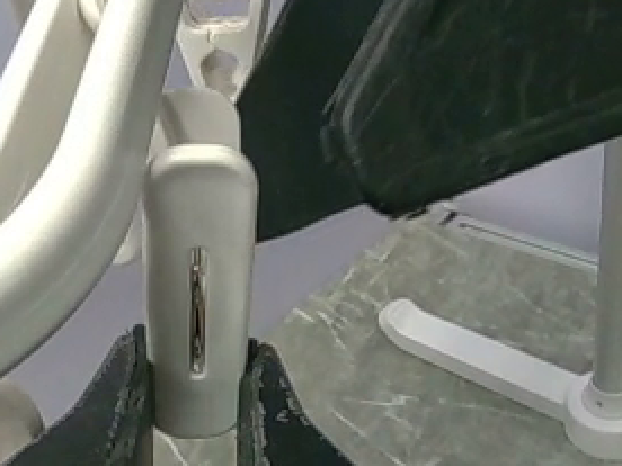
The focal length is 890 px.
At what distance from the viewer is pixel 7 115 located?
4.09 inches

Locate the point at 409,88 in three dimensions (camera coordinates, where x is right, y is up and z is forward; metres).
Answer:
(0.010, 0.015, 0.095)

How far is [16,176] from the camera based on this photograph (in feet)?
0.33

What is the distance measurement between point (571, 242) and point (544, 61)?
759mm

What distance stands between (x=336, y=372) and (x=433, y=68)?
609mm

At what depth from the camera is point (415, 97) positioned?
96 millimetres

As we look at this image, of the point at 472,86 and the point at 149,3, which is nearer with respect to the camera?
the point at 472,86

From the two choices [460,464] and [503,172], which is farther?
[460,464]

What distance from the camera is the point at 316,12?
7.14 inches

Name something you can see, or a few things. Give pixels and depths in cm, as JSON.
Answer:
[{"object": "white clip", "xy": [197, 262], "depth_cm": 11.5}]

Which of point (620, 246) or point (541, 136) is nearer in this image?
point (541, 136)

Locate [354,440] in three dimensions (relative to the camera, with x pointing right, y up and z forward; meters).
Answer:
(0.031, -0.148, 0.632)

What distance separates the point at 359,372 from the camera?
27.10 inches

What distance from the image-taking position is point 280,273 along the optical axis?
747 mm

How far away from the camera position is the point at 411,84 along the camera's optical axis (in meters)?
0.10

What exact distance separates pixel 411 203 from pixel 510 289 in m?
0.67

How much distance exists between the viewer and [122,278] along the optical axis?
61.5 centimetres

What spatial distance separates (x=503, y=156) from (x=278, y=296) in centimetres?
65.9
